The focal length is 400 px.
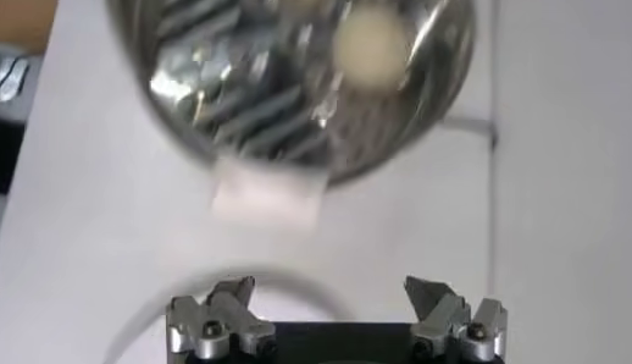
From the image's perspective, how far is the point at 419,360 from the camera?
0.145 m

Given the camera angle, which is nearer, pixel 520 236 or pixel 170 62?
pixel 170 62

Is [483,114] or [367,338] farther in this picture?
[483,114]

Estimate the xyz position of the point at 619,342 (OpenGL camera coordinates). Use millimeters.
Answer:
(425, -225, -555)

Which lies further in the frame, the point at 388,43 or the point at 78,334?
the point at 78,334

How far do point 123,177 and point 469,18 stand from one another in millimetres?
406

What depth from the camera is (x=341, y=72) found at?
38.8 centimetres

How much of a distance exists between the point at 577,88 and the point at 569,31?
0.097 m

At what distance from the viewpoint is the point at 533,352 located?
1.731ft

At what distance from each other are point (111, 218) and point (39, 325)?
134 mm

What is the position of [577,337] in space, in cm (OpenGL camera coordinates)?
(36.0, -21.4, -54.5)

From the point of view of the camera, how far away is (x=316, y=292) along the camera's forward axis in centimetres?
48.8

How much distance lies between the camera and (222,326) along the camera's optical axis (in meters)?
0.149

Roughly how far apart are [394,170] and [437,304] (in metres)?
0.374

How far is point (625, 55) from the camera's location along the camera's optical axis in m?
0.666

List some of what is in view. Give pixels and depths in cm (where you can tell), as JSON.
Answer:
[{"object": "baozi", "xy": [370, 44]}, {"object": "steamer", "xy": [290, 69], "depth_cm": 38.4}]

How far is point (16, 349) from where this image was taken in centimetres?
41.2

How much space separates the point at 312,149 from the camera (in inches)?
14.69
